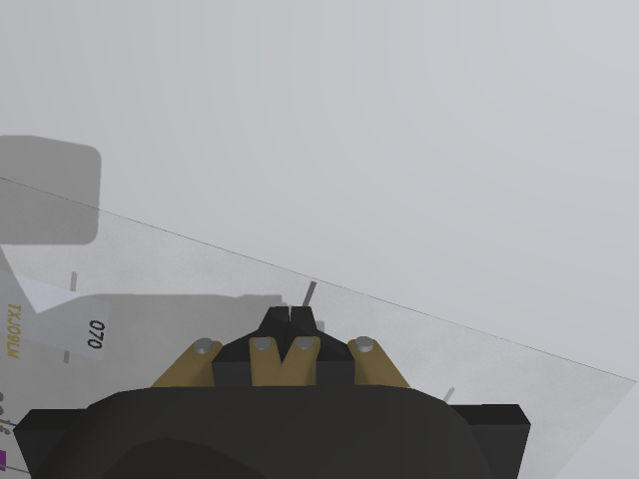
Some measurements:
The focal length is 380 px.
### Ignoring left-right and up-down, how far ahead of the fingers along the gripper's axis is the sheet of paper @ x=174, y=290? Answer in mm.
19 mm more.

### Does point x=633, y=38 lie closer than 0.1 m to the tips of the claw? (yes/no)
No

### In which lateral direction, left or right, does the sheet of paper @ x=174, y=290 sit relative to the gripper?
Left for the sheet of paper @ x=174, y=290.

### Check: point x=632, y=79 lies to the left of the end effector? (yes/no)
No

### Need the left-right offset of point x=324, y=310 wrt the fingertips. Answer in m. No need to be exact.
My estimate is 0.01 m right.

